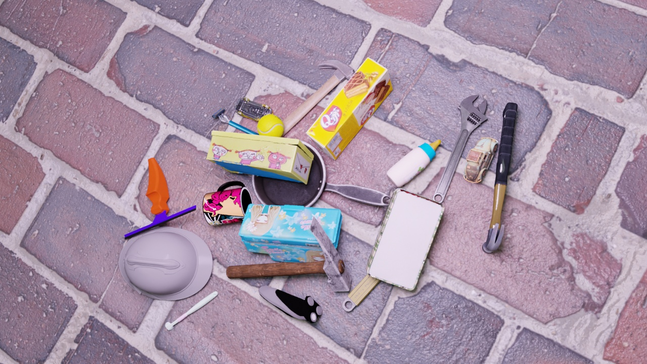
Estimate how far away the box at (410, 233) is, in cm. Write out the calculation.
Edge pixels: (421, 196), (388, 283)
Actual span ≈ 20.5 cm
Span in pixels = sqrt((421 - 388)^2 + (283 - 196)^2) = 93 px
Focal length ≈ 460 px
Distance = focal length * actual span / span in pixels = 460 * 20.5 / 93 = 101.4 cm
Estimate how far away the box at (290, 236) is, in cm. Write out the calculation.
Edge pixels: (239, 231), (339, 239)
Actual span ≈ 23.7 cm
Span in pixels = sqrt((339 - 239)^2 + (239 - 231)^2) = 100 px
Distance = focal length * actual span / span in pixels = 460 * 23.7 / 100 = 109.0 cm
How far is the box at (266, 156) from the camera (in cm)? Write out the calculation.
Edge pixels: (208, 147), (311, 164)
Actual span ≈ 24.4 cm
Span in pixels = sqrt((311 - 208)^2 + (164 - 147)^2) = 104 px
Distance = focal length * actual span / span in pixels = 460 * 24.4 / 104 = 107.9 cm
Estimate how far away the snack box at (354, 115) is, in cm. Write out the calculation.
Edge pixels: (385, 67), (319, 146)
Actual span ≈ 24.4 cm
Span in pixels = sqrt((385 - 319)^2 + (146 - 67)^2) = 103 px
Distance = focal length * actual span / span in pixels = 460 * 24.4 / 103 = 109.0 cm
